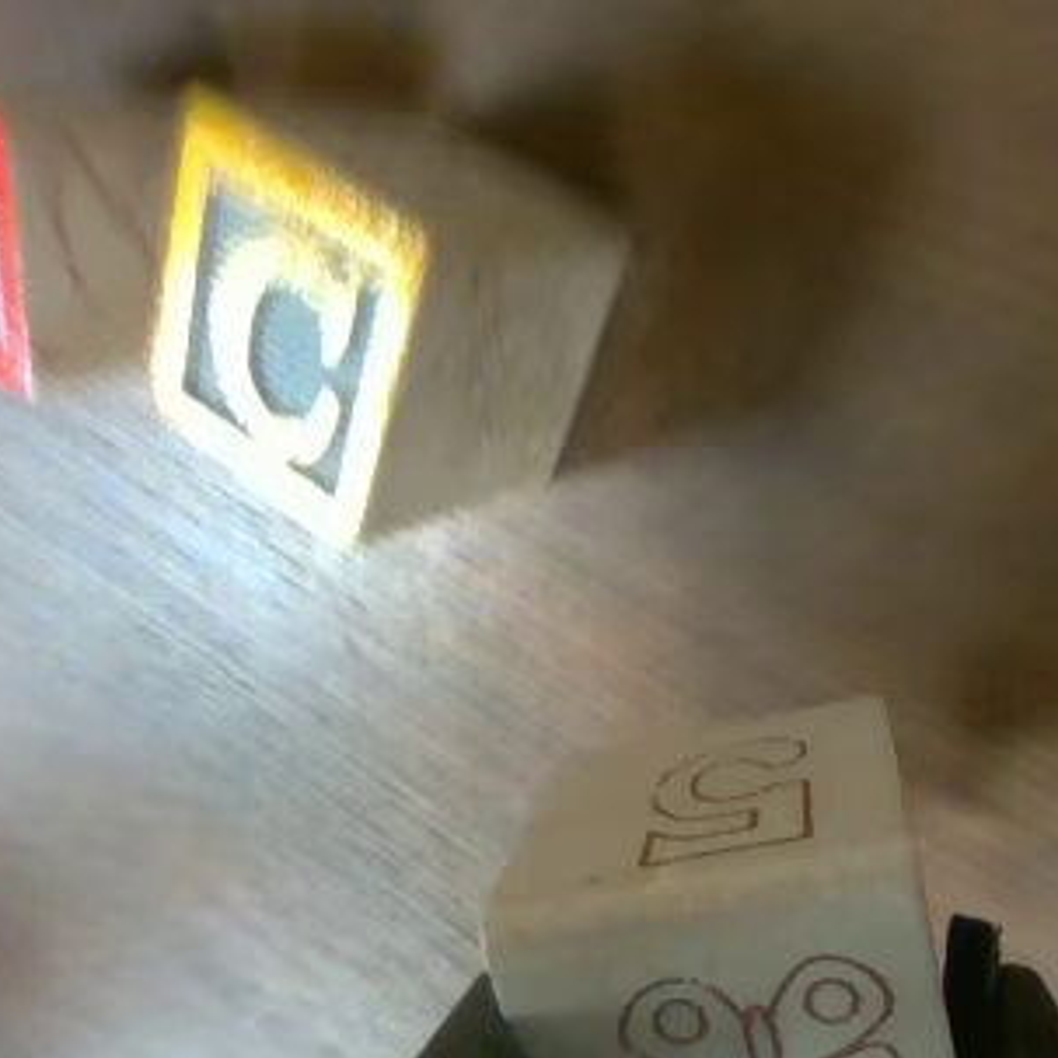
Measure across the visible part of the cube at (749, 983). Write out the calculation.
True span: about 2.7 cm
Endpoints: (515, 1027), (930, 949)
Span in the image = sqrt((930 - 515)^2 + (1027 - 949)^2) = 422 px
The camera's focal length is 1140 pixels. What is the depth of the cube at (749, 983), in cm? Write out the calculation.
Depth = focal length * true span / span in the image = 1140 * 2.7 / 422 = 7.3 cm
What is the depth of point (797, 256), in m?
0.104
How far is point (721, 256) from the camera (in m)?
0.108
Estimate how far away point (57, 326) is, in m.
0.119
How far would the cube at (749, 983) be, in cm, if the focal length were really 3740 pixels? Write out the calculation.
Depth = focal length * true span / span in the image = 3740 * 2.7 / 422 = 23.9 cm
